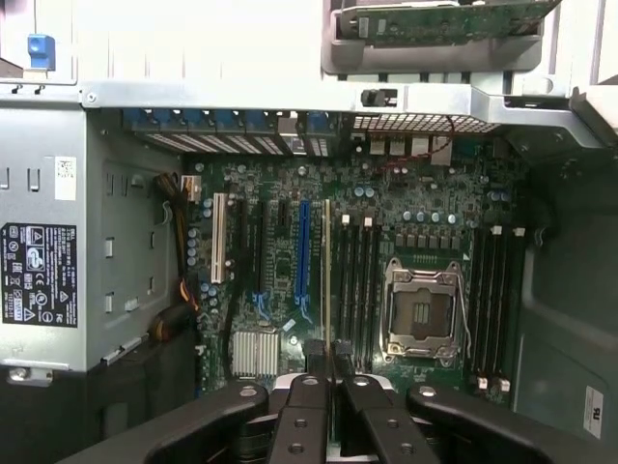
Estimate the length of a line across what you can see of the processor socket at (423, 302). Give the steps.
True size ≈ 8.3 cm
Endpoints: (420, 357), (425, 271)
Apparent size = √((425 − 420)² + (357 − 271)²) = 86 px
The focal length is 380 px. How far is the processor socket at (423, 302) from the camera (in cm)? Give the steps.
Depth = focal length × true size ÷ apparent size = 380 × 8.3 ÷ 86 = 36.7 cm
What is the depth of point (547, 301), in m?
0.322
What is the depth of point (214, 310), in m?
0.380
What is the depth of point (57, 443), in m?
0.241
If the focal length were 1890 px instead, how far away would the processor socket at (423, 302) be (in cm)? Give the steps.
Depth = focal length × true size ÷ apparent size = 1890 × 8.3 ÷ 86 = 182.4 cm
